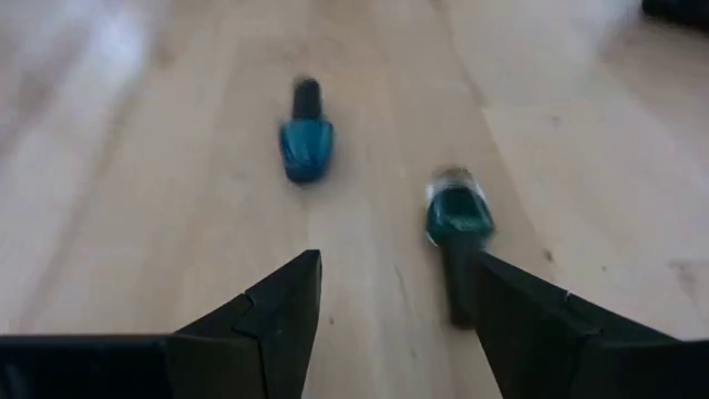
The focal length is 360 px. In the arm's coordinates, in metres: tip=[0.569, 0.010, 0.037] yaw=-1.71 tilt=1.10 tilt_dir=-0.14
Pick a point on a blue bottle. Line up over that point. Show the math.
Blue bottle: pixel (306, 134)
Where the gripper would land: (386, 302)
Error right in the picture ≈ -0.033 m
Error up in the picture ≈ 0.070 m
Picture right, in the arm's axes = (cos(yaw), sin(yaw)) = (cos(-1.71), sin(-1.71)) = (-0.139, -0.990)
Picture up, in the arm's axes = (-sin(yaw), cos(yaw)) = (0.990, -0.139)
Move = error right * picture right + error up * picture up = -0.033 * (-0.139, -0.990) + 0.070 * (0.990, -0.139) = (0.074, 0.023) m
New position = tip + move = (0.569, 0.010) + (0.074, 0.023) = (0.643, 0.033) m
Length of the move = sqrt(0.074^2 + 0.023^2) = 0.077 m
Lined up before moving (within 0.02 m)? 0.077 >= 0.02, so no
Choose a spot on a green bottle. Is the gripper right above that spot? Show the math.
Green bottle: pixel (459, 217)
Where the gripper would land: (386, 302)
Error right in the picture ≈ 0.028 m
Error up in the picture ≈ 0.025 m
Picture right, in the arm's axes = (cos(yaw), sin(yaw)) = (cos(-1.71), sin(-1.71)) = (-0.139, -0.990)
Picture up, in the arm's axes = (-sin(yaw), cos(yaw)) = (0.990, -0.139)
Move = error right * picture right + error up * picture up = 0.028 * (-0.139, -0.990) + 0.025 * (0.990, -0.139) = (0.021, -0.031) m
New position = tip + move = (0.569, 0.010) + (0.021, -0.031) = (0.590, -0.021) m
Length of the move = sqrt(0.021^2 + (-0.031)^2) = 0.037 m
Lined up (within 0.02 m)? 0.037 >= 0.02, so no
